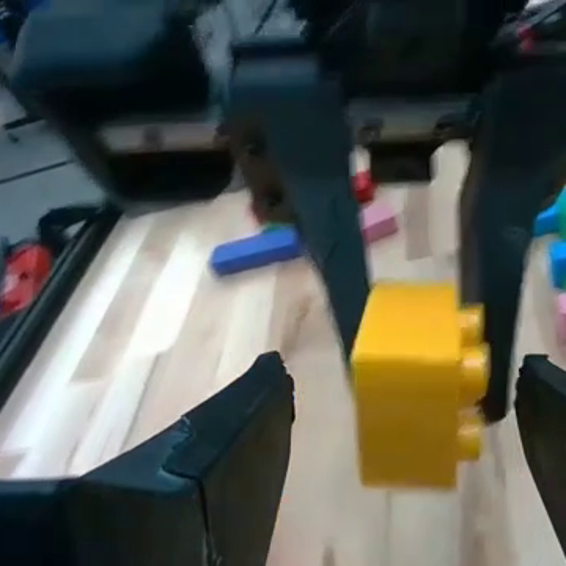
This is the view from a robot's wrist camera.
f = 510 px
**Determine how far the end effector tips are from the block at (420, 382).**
2.1 cm

